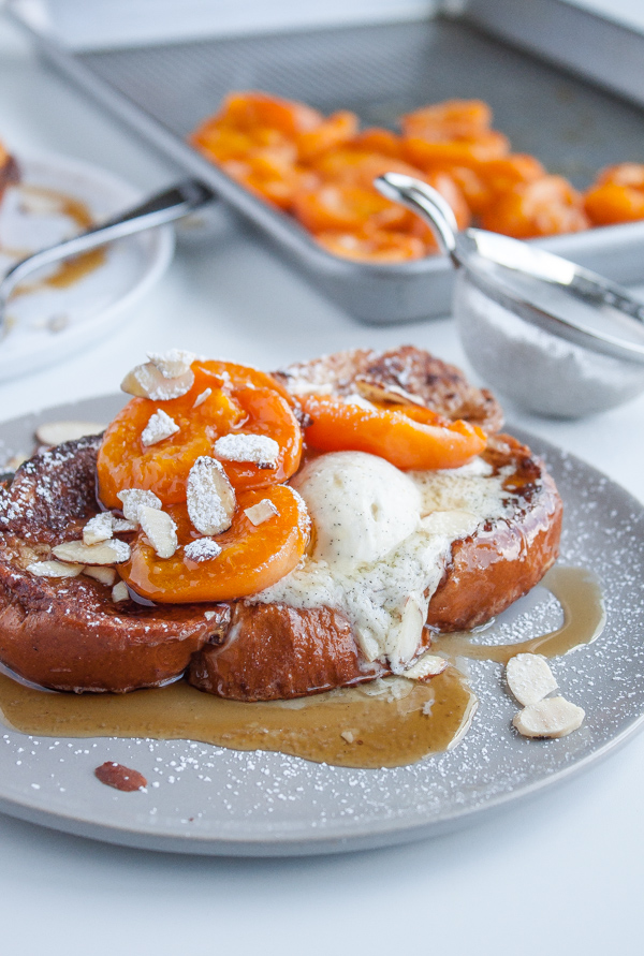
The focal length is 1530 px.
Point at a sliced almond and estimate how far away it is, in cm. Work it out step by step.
Location: (209, 497)
Endpoints: (204, 455), (215, 533)
Span in pixels = sqrt((215 - 204)^2 + (533 - 455)^2) = 79 px
Real span: about 1.9 cm
Distance = focal length * real span / span in pixels = 1530 * 1.9 / 79 = 36.8 cm
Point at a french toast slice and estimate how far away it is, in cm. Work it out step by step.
Location: (449, 608)
Endpoints: (210, 692), (561, 509)
Span in pixels = sqrt((561 - 210)^2 + (692 - 509)^2) = 396 px
Real span: about 9.7 cm
Distance = focal length * real span / span in pixels = 1530 * 9.7 / 396 = 37.5 cm
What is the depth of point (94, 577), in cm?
36.6
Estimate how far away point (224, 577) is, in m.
0.354
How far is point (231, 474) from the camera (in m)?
0.367
